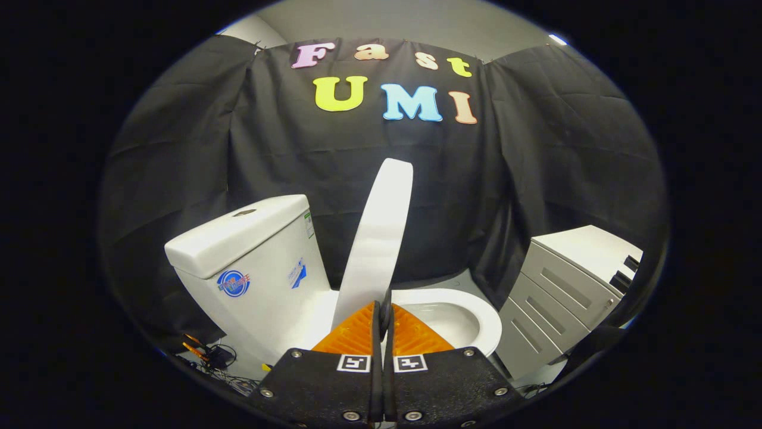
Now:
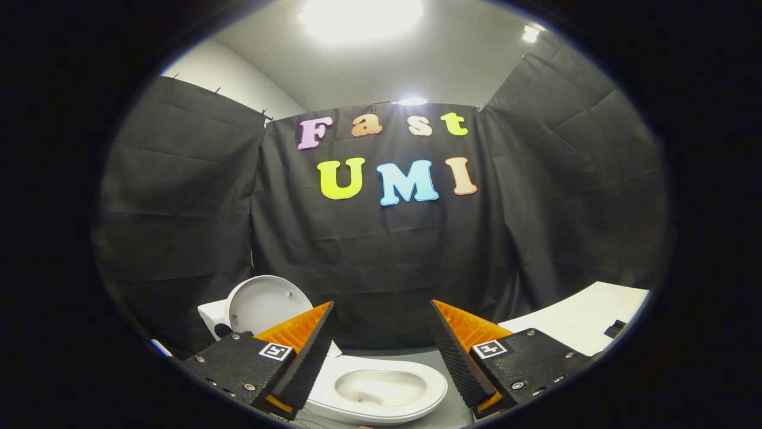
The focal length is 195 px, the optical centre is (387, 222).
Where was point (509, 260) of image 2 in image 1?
[500, 192]
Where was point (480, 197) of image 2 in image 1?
[478, 130]
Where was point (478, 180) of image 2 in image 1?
[478, 115]
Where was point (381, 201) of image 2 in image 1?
[383, 115]
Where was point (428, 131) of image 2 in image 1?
[435, 66]
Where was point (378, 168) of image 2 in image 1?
[383, 86]
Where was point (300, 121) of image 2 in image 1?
[298, 46]
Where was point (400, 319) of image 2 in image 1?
hidden
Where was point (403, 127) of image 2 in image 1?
[411, 58]
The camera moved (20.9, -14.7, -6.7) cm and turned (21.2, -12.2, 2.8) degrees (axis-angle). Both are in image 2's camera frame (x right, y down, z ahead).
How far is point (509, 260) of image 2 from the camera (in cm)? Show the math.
Same point in image 1: (500, 192)
Lens distortion: too large to triangulate
Depth by eye ~ 101.1 cm
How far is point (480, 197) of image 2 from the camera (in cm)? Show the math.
Same point in image 1: (478, 130)
Lens distortion: too large to triangulate
Depth by eye ~ 116.6 cm
